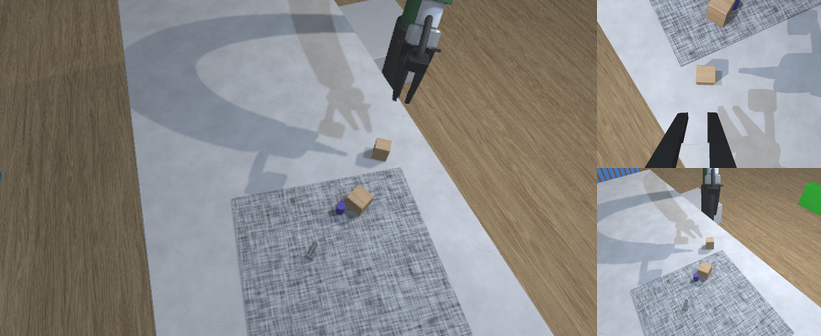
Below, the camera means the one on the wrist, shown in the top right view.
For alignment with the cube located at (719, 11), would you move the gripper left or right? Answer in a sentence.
It's right for the cube located at (719, 11).

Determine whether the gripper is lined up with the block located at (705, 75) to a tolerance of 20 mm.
Yep

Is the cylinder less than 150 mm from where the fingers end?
Nope

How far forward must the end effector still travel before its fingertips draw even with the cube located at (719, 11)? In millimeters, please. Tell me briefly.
Roughly 169 mm ahead of the tips.

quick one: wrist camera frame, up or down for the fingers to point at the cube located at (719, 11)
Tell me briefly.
Direction: up.

